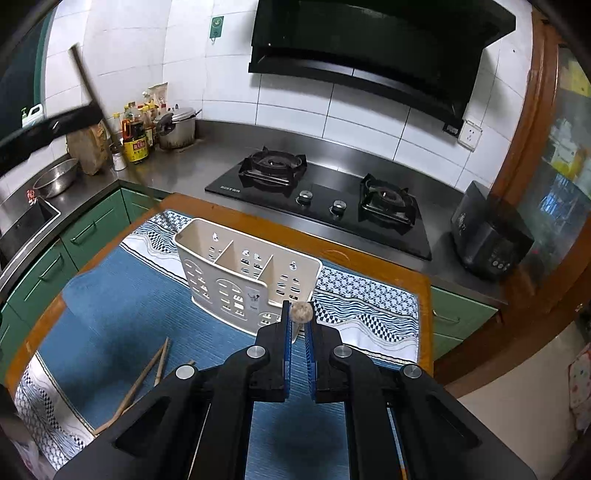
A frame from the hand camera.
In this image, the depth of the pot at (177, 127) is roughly 84.9 centimetres.
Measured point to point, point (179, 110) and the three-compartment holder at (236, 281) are 105.2 centimetres apart.
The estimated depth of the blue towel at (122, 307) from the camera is 32.2 centimetres.
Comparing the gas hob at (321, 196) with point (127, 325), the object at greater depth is the gas hob at (321, 196).
